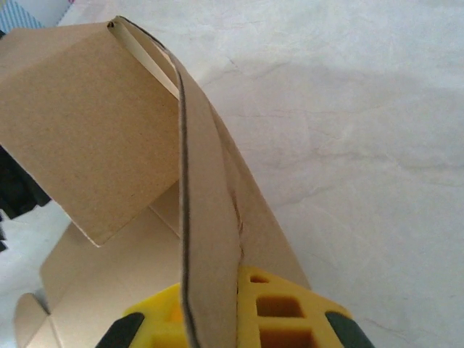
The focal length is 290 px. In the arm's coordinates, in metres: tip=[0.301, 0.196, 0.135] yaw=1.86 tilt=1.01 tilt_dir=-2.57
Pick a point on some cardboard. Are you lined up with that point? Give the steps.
Cardboard: at (96, 123)
Spot straight below the gripper: (307, 304)
Offset right in the image ~ -0.020 m
Offset up in the image ~ 0.037 m
Image right, in the arm's axes = (cos(yaw), sin(yaw)) = (cos(1.86), sin(1.86)) = (-0.285, 0.958)
Image up, in the arm's axes = (-sin(yaw), cos(yaw)) = (-0.958, -0.285)
Move = offset right * image right + offset up * image up = -0.020 * (-0.285, 0.958) + 0.037 * (-0.958, -0.285) = (-0.030, -0.030) m
Target = tip + move = (0.301, 0.196) + (-0.030, -0.030) = (0.271, 0.166) m
Length of the move = sqrt((-0.030)**2 + (-0.030)**2) = 0.042 m
Lined up (within 0.02 m)? 0.042 >= 0.02, so no
